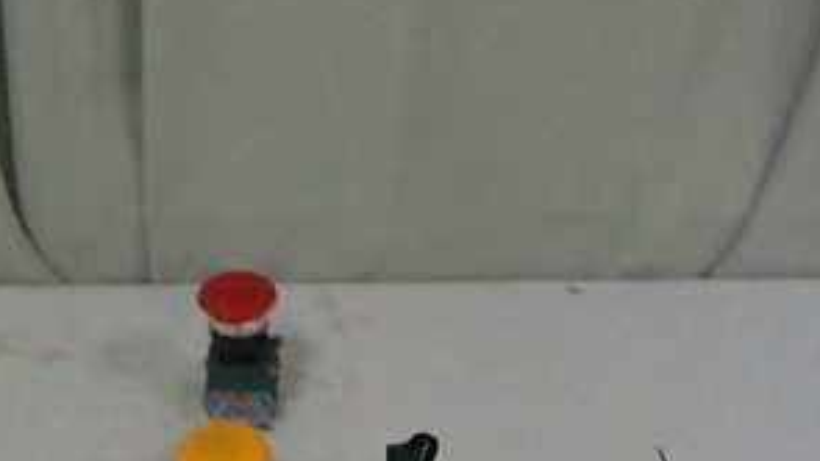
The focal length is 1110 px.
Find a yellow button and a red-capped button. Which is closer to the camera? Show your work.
Yellow button: at (226, 456), depth ≈ 43.2 cm
Red-capped button: at (237, 298), depth ≈ 52.7 cm
Comparison: 43.2 < 52.7
Closer: yellow button
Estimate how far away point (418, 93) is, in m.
0.568
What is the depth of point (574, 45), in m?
0.547
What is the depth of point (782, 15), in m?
0.538
